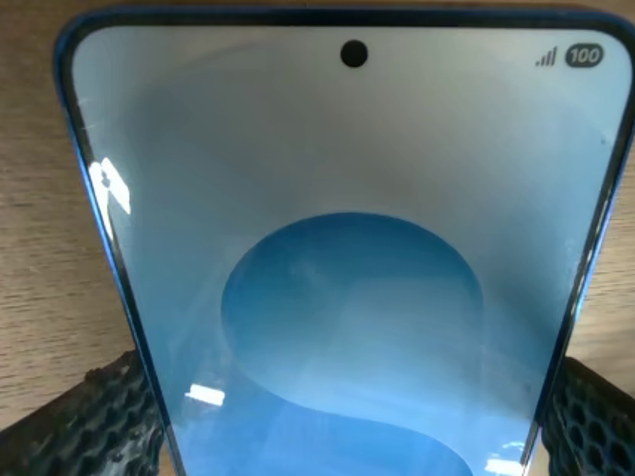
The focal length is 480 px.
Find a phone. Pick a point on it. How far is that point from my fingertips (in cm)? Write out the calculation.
Where the fingertips would meet: pixel (358, 380), depth: about 9.5 cm
Phone: pixel (351, 161), depth: about 6.5 cm
Forward = object depth - fingertip depth = 6.5 - 9.5 = -3.0 cm
Right of the fingertips: about -0.1 cm
Down from the fingertips: about -4.0 cm
Total distance = sqrt(forward^2 + right^2 + down^2) = sqrt((-3.0)^2 + (-0.1)^2 + (-4.0)^2) = 5.0 cm
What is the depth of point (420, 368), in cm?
8.3
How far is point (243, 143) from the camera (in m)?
0.063
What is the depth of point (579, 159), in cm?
6.4
